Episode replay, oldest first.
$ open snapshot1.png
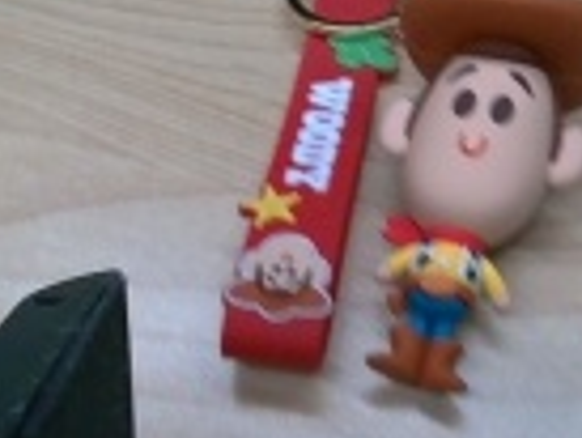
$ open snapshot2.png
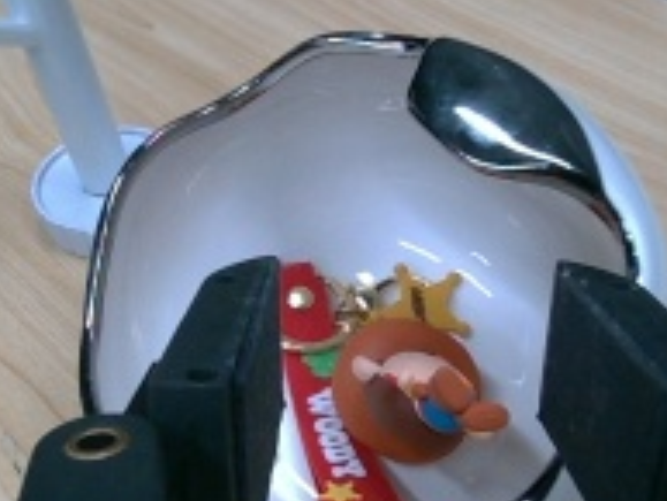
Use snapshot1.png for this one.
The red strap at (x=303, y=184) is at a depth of 0.166m.
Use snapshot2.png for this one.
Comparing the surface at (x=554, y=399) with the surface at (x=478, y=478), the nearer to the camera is the surface at (x=554, y=399).
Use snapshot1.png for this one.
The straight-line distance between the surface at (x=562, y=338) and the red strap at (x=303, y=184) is 0.052m.
